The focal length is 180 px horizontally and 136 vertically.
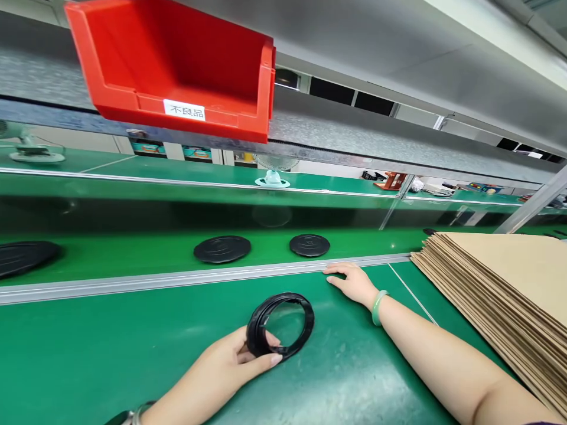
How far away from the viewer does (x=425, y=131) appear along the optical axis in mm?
477

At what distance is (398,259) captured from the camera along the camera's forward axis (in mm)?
521

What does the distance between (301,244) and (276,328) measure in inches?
10.09

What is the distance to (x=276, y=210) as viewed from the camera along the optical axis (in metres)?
1.13

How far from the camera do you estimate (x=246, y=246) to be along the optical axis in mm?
549

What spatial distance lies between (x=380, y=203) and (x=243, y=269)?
1223 mm

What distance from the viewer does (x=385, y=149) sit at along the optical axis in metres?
0.37

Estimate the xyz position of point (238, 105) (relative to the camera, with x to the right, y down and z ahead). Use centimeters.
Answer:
(-7.2, -24.2, 36.0)

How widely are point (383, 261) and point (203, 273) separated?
47.7 centimetres

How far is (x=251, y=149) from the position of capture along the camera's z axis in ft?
0.98

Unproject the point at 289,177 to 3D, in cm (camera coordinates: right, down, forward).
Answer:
(10.1, -69.9, 292.6)

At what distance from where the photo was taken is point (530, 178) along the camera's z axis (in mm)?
411

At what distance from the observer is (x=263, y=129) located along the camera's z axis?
0.26 metres

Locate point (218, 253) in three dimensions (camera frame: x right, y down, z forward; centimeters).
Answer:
(-15.0, 13.2, 53.0)

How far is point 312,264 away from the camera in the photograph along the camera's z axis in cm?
51.4
